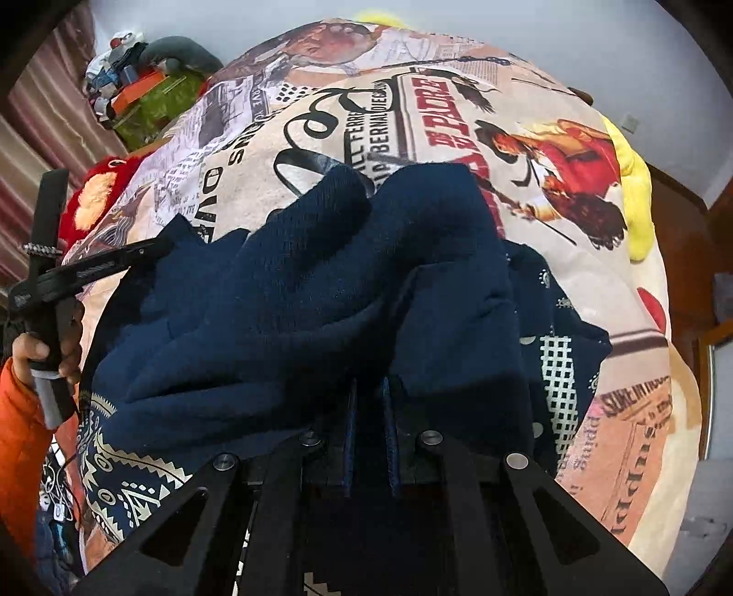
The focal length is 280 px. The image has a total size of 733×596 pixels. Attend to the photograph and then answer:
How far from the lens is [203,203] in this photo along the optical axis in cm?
23.5

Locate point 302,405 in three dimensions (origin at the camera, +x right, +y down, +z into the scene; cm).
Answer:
(-2.9, 4.2, 11.6)

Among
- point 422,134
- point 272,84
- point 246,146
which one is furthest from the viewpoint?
point 272,84

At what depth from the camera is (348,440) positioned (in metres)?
0.08

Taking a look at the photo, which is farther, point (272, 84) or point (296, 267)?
point (272, 84)

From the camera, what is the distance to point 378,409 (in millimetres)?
114

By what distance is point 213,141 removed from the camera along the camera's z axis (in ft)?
1.13

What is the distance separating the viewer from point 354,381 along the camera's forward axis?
0.370ft

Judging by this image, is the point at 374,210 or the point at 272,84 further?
the point at 272,84

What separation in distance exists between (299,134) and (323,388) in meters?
0.19

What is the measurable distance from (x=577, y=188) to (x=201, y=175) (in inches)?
14.69

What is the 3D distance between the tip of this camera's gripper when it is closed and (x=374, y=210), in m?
0.08

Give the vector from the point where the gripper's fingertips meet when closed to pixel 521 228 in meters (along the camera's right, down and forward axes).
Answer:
(0.086, -0.083, 0.011)

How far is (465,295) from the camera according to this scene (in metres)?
0.12

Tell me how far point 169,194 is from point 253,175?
18.4 centimetres

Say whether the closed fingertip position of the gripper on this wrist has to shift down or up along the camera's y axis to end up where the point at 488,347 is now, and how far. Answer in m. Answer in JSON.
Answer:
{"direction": "up", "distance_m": 0.021}

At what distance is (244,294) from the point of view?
10.7cm

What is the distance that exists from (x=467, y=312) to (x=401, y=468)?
0.07 meters

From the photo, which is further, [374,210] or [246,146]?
[246,146]

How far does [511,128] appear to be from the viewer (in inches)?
7.77

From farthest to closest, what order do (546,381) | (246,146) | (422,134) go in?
1. (246,146)
2. (422,134)
3. (546,381)

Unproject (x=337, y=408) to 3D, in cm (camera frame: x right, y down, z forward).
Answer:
(-1.1, 3.5, 9.4)

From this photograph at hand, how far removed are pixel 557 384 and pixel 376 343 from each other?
84 millimetres

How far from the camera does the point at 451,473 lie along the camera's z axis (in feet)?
0.20

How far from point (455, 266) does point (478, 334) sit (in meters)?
0.03

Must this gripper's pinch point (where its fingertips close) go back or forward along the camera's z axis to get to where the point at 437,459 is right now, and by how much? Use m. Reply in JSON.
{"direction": "back", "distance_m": 0.060}

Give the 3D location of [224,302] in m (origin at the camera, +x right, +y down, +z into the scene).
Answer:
(-0.061, -0.003, 0.107)
